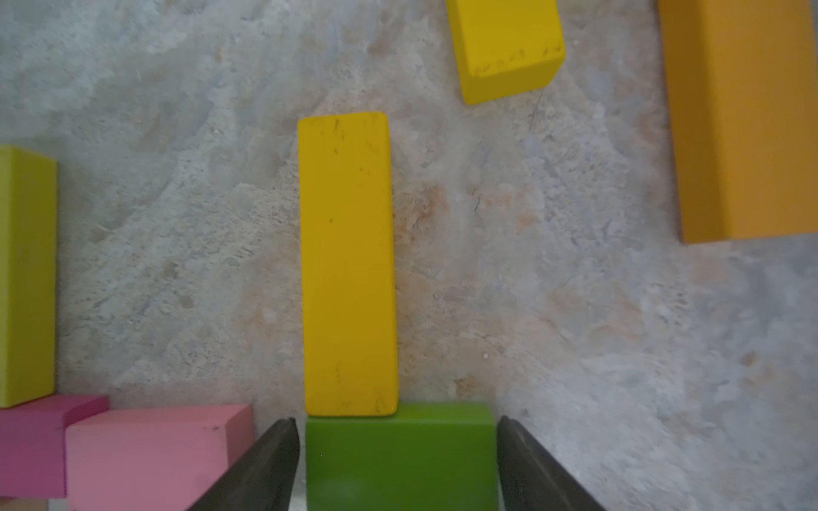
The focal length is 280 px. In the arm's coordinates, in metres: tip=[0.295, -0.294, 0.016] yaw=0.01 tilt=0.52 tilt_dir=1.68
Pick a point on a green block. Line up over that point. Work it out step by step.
Green block: pixel (398, 460)
Spot straight below the gripper: (398, 429)
Offset right in the image ≈ 0.001 m
Offset up in the image ≈ -0.002 m
Image right, in the arm's axes = (cos(yaw), sin(yaw)) = (cos(0.01), sin(0.01)) = (1.000, 0.010)
Image up, in the arm's axes = (-sin(yaw), cos(yaw)) = (-0.010, 1.000)
Move = offset right × image right + offset up × image up = 0.001 × (1.000, 0.010) + (-0.002) × (-0.010, 1.000) = (0.001, -0.002) m
Goal = tip + move = (0.295, -0.294) + (0.001, -0.002) = (0.296, -0.296) m
Distance to move = √(0.001² + (-0.002)²) = 0.002 m
Lined up already (within 0.02 m)? 0.002 < 0.02, so yes
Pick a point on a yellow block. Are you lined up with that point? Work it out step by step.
Yellow block: pixel (349, 265)
Spot straight below the gripper: (398, 429)
Offset right in the image ≈ -0.013 m
Offset up in the image ≈ 0.051 m
Image right, in the arm's axes = (cos(yaw), sin(yaw)) = (cos(0.01), sin(0.01)) = (1.000, 0.010)
Image up, in the arm's axes = (-sin(yaw), cos(yaw)) = (-0.010, 1.000)
Move = offset right × image right + offset up × image up = -0.013 × (1.000, 0.010) + 0.051 × (-0.010, 1.000) = (-0.014, 0.051) m
Goal = tip + move = (0.295, -0.294) + (-0.014, 0.051) = (0.281, -0.243) m
Distance to move = √((-0.014)² + 0.051²) = 0.053 m
Lined up (within 0.02 m)? 0.053 ≥ 0.02, so no
